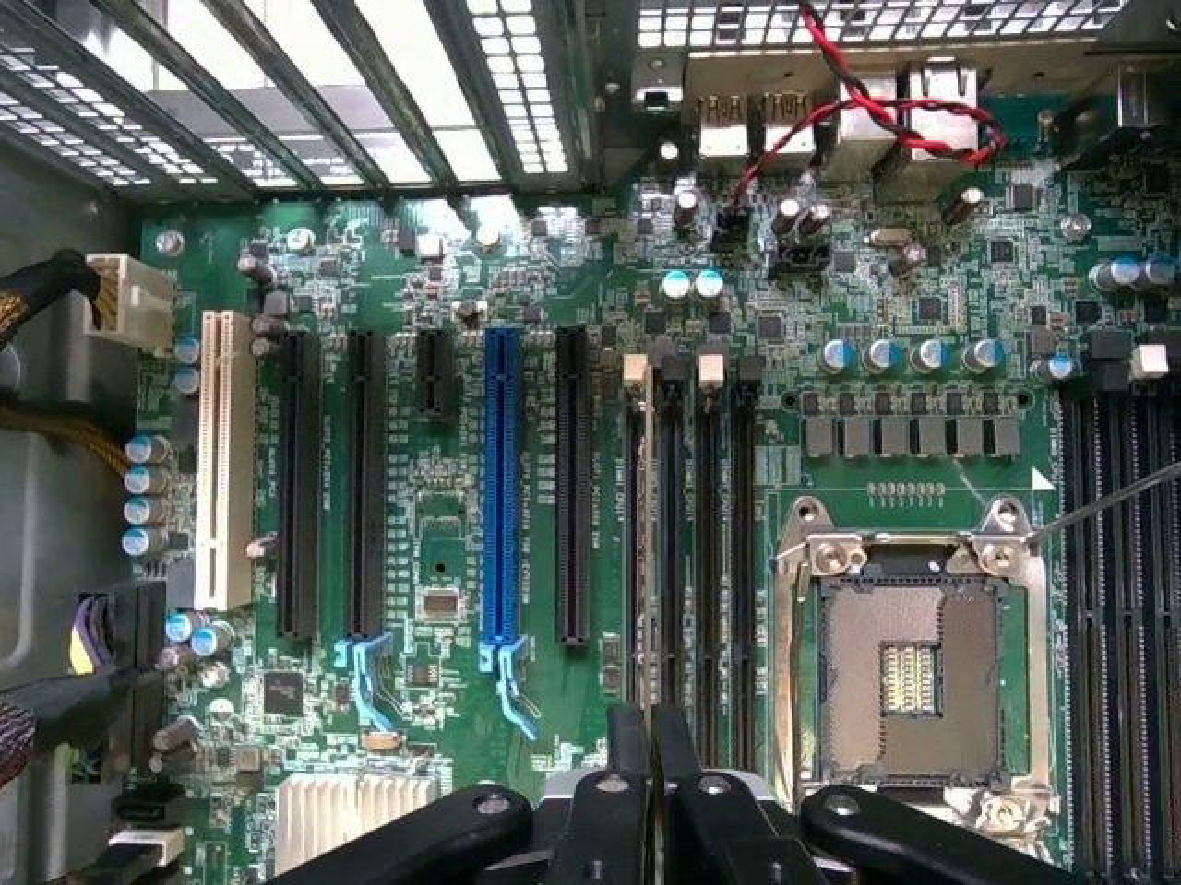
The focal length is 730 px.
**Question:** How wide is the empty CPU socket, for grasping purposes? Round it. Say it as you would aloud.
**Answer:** Five centimetres.

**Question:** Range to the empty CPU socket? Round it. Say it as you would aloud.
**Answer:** Twenty centimetres.

